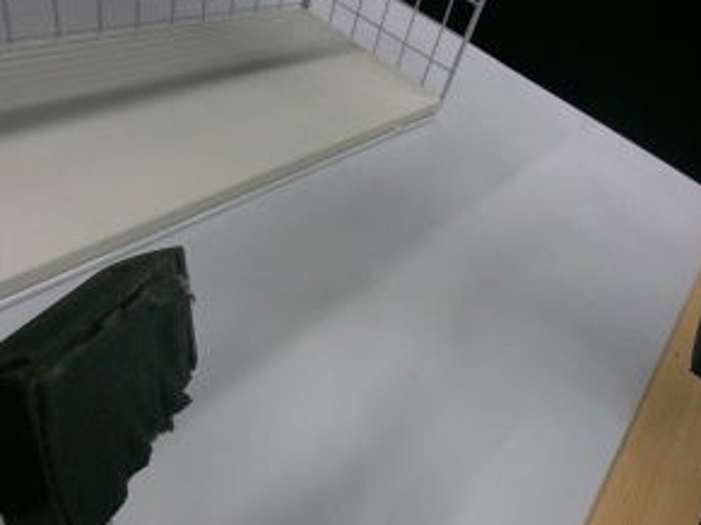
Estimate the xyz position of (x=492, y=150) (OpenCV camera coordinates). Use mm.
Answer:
(112, -88, 400)

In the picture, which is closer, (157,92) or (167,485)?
(167,485)

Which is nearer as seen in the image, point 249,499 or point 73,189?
point 249,499

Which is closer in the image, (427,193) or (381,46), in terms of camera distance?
(427,193)

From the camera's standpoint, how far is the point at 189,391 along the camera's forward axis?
20.6cm

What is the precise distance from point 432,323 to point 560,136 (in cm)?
28.0

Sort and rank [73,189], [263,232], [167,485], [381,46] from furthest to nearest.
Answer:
[381,46], [263,232], [73,189], [167,485]

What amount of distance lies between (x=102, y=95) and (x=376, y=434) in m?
0.23

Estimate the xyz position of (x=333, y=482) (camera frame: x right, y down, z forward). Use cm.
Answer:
(-0.6, 8.2, 19.6)

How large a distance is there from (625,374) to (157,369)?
0.866 ft

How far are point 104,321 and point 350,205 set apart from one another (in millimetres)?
243

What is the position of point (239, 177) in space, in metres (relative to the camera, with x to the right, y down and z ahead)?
(-0.057, -0.045, 0.280)

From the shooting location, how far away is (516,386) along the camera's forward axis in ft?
0.81

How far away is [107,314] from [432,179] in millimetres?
300

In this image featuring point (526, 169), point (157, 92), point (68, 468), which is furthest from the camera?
point (526, 169)

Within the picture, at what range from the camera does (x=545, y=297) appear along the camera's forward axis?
0.30 metres

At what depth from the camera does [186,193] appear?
0.26 meters

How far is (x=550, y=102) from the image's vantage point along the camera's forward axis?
49.8cm

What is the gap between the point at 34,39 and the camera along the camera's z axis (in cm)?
31.2

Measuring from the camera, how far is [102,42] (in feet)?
1.08

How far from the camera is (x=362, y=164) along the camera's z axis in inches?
13.39

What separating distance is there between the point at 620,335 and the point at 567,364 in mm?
51

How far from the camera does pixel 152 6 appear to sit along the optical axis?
39.0 cm
